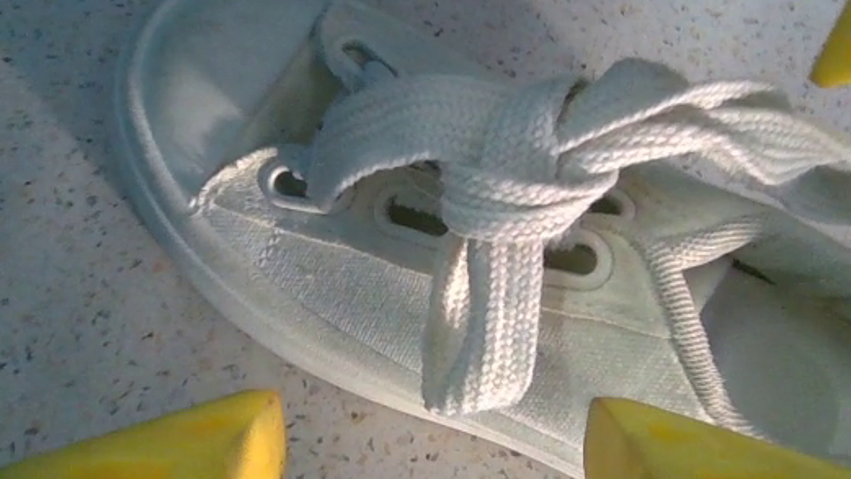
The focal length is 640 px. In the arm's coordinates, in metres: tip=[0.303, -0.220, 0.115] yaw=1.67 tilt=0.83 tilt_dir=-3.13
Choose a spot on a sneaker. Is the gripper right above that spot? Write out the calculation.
Sneaker: pixel (345, 282)
Where the gripper would land: (402, 432)
Gap right in the picture ~ -0.017 m
Gap up in the picture ~ 0.034 m
Picture right, in the arm's axes = (cos(yaw), sin(yaw)) = (cos(1.67), sin(1.67)) = (-0.099, 0.995)
Picture up, in the arm's axes = (-sin(yaw), cos(yaw)) = (-0.995, -0.099)
Move = gap right * picture right + gap up * picture up = -0.017 * (-0.099, 0.995) + 0.034 * (-0.995, -0.099) = (-0.032, -0.020) m
New position = tip + move = (0.303, -0.220) + (-0.032, -0.020) = (0.271, -0.240) m
Distance to move = sqrt((-0.032)**2 + (-0.020)**2) = 0.038 m
Lined up (within 0.02 m)? 0.038 >= 0.02, so no
